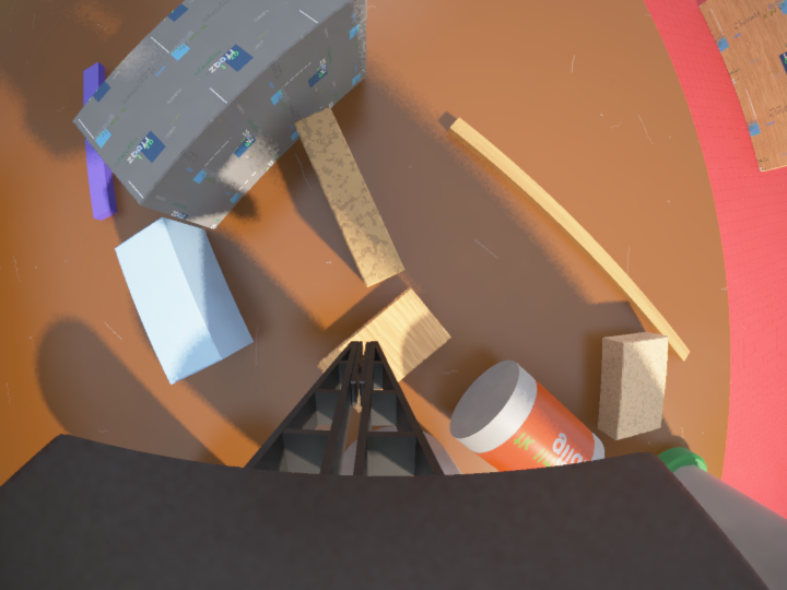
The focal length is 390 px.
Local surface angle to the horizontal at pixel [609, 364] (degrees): 90 deg
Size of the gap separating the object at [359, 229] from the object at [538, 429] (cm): 8 centimeters
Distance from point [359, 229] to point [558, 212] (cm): 13 centimeters
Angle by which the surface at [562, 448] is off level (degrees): 16 deg
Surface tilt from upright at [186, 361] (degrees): 90 deg
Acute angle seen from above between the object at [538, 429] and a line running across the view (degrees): 41 deg
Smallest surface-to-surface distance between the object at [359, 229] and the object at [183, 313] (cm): 8 centimeters
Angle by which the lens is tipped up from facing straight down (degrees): 5 deg
